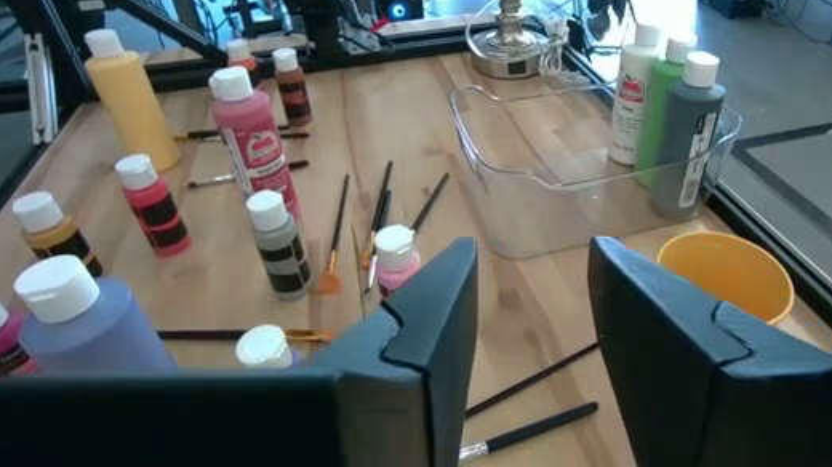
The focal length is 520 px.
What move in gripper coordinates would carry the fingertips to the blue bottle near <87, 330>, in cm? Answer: Left 21.5 centimeters, down 10.7 centimeters, forward 11.8 centimeters.
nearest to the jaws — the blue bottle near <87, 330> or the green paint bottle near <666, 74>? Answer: The blue bottle.
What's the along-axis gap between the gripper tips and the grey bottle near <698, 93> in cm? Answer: 35.2 centimeters.
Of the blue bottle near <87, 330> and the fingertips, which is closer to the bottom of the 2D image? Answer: The blue bottle near <87, 330>.
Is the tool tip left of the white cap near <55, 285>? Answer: No.
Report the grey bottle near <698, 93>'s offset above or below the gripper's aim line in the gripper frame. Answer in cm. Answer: Down 3.5 centimeters.
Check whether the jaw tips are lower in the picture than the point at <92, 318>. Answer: No.
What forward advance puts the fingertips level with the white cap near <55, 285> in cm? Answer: 11.7 centimeters.
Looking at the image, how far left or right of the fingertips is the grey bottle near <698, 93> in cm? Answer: Right 16.5 centimeters.
